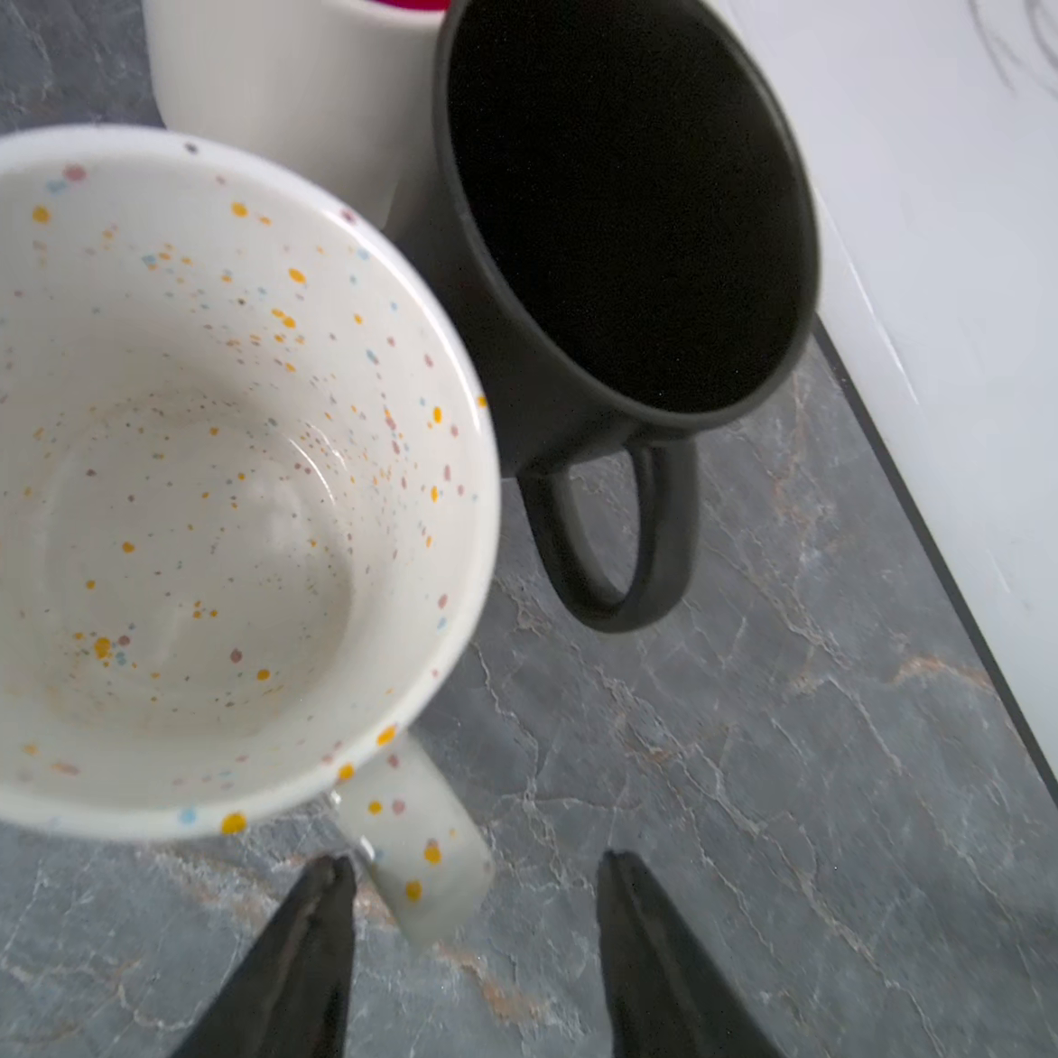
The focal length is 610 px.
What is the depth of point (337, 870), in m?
0.087
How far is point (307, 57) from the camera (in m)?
0.123
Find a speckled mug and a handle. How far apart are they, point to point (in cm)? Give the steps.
Speckled mug: at (118, 476), depth ≈ 14.3 cm
Handle: at (666, 464), depth ≈ 11.9 cm
Difference across the image ≈ 12.2 cm
Depth difference = 14.3 - 11.9 = 2.4 cm
Distance = sqrt(difference across the image^2 + depth difference^2) = sqrt(12.2^2 + 2.4^2) = 12.4 cm
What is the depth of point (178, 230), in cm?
9.6
